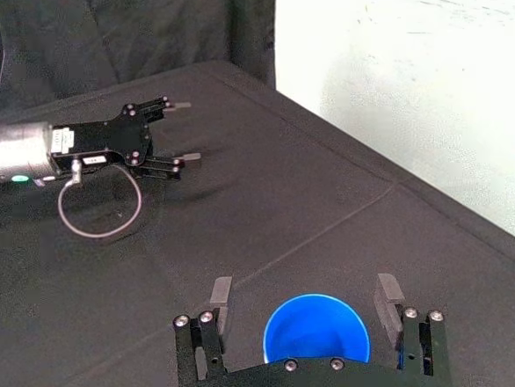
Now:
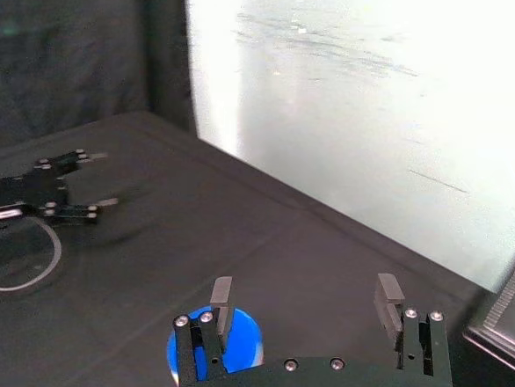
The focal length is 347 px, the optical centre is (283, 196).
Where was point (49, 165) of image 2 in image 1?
[134, 112]
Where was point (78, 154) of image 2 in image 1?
[162, 102]
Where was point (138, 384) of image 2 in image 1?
hidden
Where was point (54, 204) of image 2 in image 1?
[138, 154]
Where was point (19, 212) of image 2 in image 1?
[105, 159]
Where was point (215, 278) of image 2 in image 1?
[298, 250]
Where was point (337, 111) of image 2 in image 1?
[440, 72]
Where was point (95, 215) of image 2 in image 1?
[178, 169]
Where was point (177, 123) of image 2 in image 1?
[256, 75]
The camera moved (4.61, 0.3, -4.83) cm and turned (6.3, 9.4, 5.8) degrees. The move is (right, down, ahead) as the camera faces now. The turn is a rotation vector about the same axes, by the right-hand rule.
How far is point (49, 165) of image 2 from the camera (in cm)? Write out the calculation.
In image 1: (134, 112)
Lens distortion: small
With the camera's turn undone = (134, 112) rotated by (-6.3, -9.4, -5.8) degrees = (58, 165)
Disparity in x = 58 - 49 = 9 px, too small to triangulate
Estimated depth ≈ 41.4 cm
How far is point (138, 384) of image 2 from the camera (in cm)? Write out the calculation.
In image 1: hidden, so can't triangulate
Estimated depth ≈ 32.4 cm
